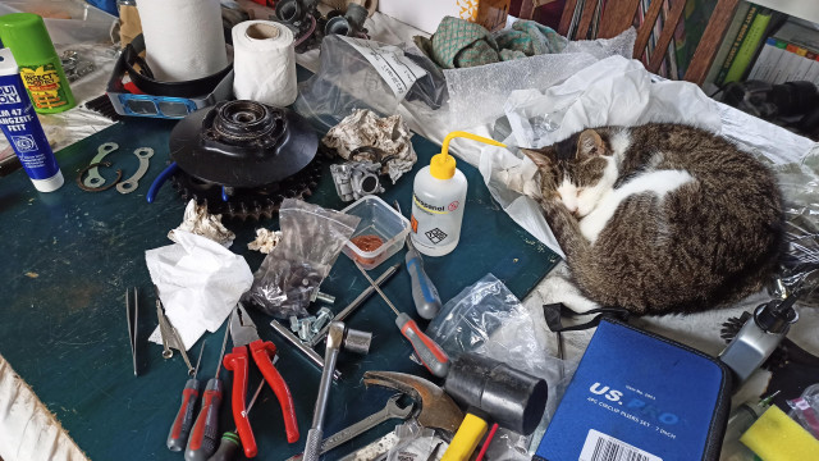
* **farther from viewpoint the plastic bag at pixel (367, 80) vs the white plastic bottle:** the plastic bag
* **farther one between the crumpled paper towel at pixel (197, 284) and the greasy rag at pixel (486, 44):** the greasy rag
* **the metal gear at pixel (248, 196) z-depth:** 0.878 metres
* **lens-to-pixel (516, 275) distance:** 0.860 metres
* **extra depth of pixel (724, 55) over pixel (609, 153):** 0.183 metres
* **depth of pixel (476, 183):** 0.984 metres
